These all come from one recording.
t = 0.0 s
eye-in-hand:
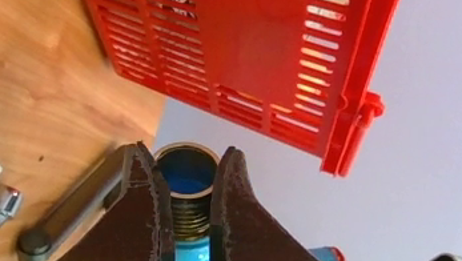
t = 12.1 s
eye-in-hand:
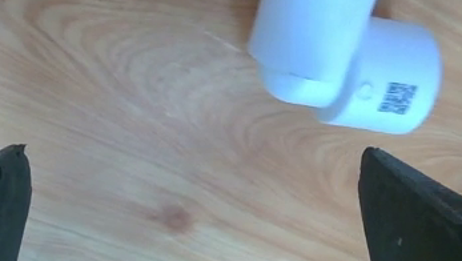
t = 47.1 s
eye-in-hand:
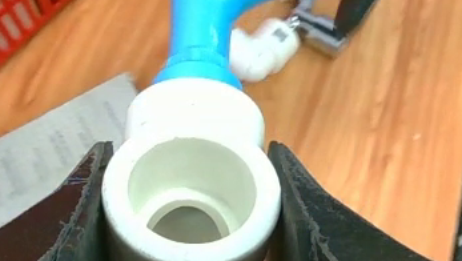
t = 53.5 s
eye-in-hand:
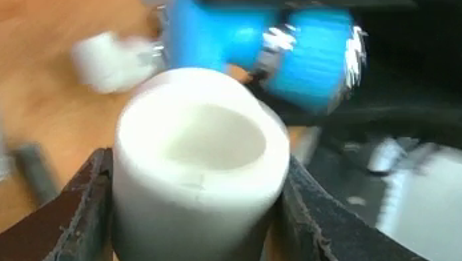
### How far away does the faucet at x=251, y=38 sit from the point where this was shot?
18.4 cm.

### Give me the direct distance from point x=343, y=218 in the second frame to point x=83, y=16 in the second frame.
13.9 cm.

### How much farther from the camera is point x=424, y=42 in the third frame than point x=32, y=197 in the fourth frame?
11.9 cm.

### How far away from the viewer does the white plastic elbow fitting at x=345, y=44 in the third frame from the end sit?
17.1 cm.

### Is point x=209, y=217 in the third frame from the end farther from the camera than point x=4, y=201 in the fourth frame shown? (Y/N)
N.

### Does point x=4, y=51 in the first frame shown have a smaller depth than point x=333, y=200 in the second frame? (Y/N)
N.

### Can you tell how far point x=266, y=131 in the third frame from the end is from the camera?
21.9 cm.

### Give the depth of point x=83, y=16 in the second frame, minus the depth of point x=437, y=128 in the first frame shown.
-62.4 cm.

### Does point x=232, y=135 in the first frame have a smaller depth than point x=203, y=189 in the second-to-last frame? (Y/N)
N.

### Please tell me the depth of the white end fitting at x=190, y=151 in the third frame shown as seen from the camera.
12.1 cm.

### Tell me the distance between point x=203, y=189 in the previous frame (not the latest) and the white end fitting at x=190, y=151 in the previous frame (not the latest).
1.0 cm.

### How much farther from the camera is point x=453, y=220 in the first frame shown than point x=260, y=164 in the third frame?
66.6 cm.

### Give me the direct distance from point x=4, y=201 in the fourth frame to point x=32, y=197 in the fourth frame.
1.8 cm.

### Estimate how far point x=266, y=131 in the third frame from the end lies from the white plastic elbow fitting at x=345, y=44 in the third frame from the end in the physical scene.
5.8 cm.

